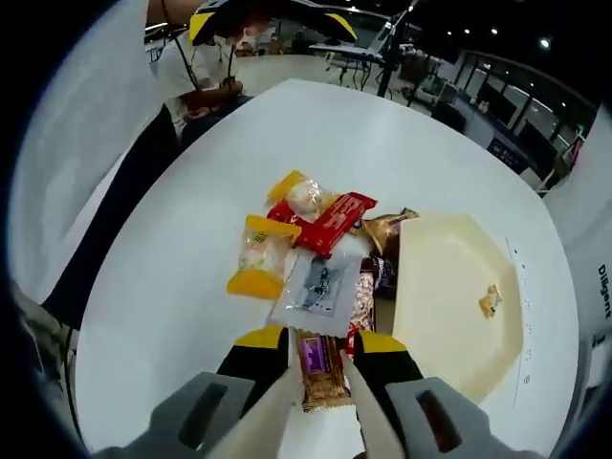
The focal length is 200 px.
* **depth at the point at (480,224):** 10 in
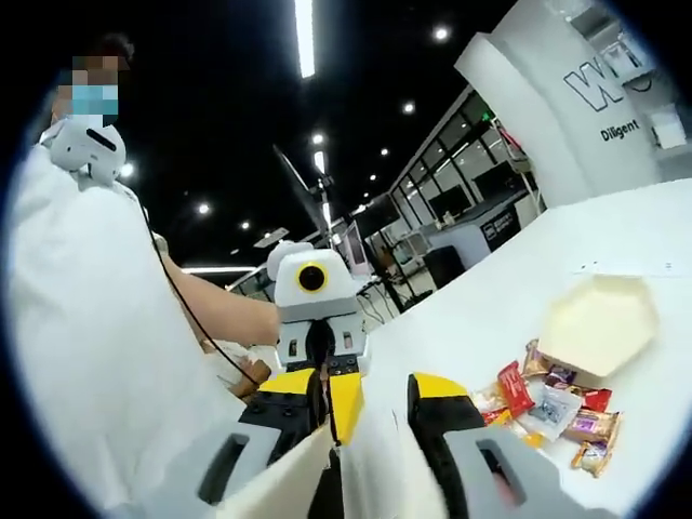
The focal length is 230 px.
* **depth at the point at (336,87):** 90 in
